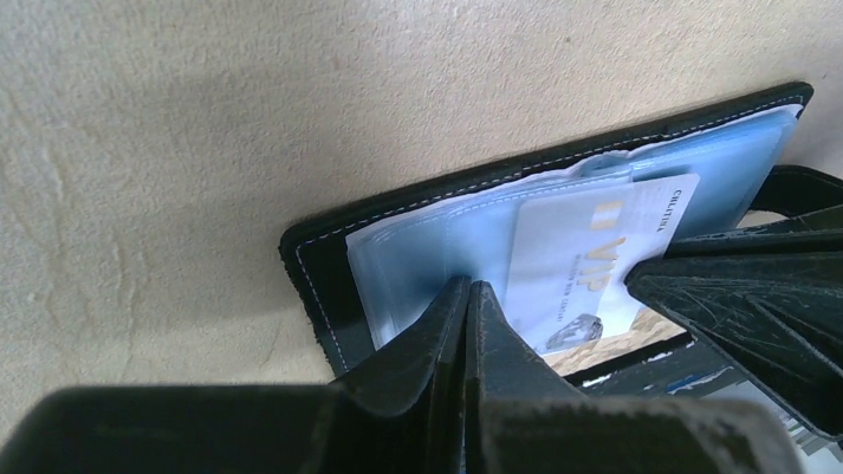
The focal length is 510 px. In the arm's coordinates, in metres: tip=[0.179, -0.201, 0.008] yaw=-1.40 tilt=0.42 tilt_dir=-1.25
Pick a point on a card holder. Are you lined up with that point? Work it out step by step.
Card holder: pixel (312, 245)
Where the gripper would land: (461, 274)
Gap right in the picture ≈ -0.036 m
Gap up in the picture ≈ 0.037 m
Picture right, in the arm's axes = (cos(yaw), sin(yaw)) = (cos(-1.40), sin(-1.40)) = (0.170, -0.985)
Picture up, in the arm's axes = (-sin(yaw), cos(yaw)) = (0.985, 0.170)
Move = gap right · picture right + gap up · picture up = -0.036 · (0.170, -0.985) + 0.037 · (0.985, 0.170) = (0.030, 0.042) m
Goal = tip + move = (0.179, -0.201) + (0.030, 0.042) = (0.209, -0.159) m
Length of the move = √(0.030² + 0.042²) = 0.052 m
Lined up (within 0.02 m)? 0.052 ≥ 0.02, so no
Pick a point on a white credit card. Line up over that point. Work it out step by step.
White credit card: pixel (594, 231)
Where the gripper would land: (461, 274)
Gap right in the picture ≈ 0.040 m
Gap up in the picture ≈ 0.011 m
Picture right, in the arm's axes = (cos(yaw), sin(yaw)) = (cos(-1.40), sin(-1.40)) = (0.170, -0.985)
Picture up, in the arm's axes = (-sin(yaw), cos(yaw)) = (0.985, 0.170)
Move = gap right · picture right + gap up · picture up = 0.040 · (0.170, -0.985) + 0.011 · (0.985, 0.170) = (0.018, -0.038) m
Goal = tip + move = (0.179, -0.201) + (0.018, -0.038) = (0.197, -0.239) m
Length of the move = √(0.018² + (-0.038)²) = 0.042 m
Lined up to begin with (within 0.02 m)? 0.042 ≥ 0.02, so no
